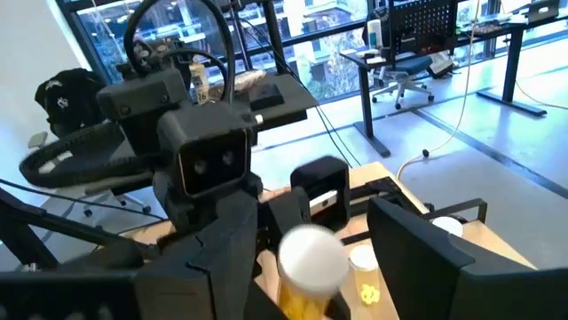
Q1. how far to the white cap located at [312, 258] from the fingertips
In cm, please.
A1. 2 cm

